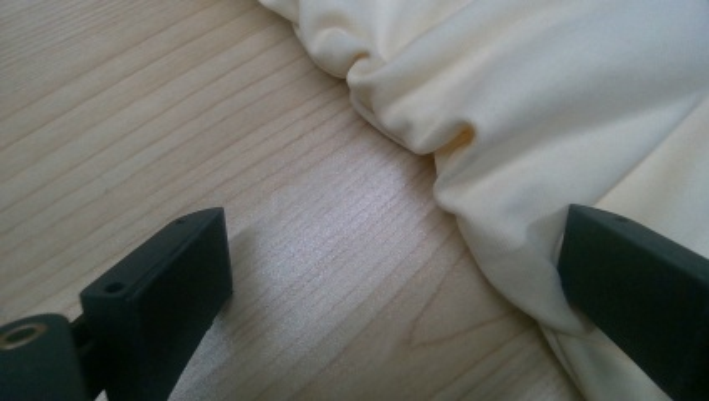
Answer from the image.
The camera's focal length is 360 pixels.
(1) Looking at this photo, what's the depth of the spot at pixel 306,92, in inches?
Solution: 5 in
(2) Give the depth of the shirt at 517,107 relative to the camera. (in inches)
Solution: 3 in
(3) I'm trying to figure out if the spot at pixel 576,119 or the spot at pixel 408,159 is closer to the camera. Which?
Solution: the spot at pixel 576,119
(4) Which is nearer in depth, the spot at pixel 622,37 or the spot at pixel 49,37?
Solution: the spot at pixel 622,37
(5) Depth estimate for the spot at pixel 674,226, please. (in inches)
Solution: 4 in
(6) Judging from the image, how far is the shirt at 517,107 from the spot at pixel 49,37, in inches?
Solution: 6 in
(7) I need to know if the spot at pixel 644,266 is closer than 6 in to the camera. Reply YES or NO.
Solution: YES
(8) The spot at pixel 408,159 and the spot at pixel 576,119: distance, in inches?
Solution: 2 in
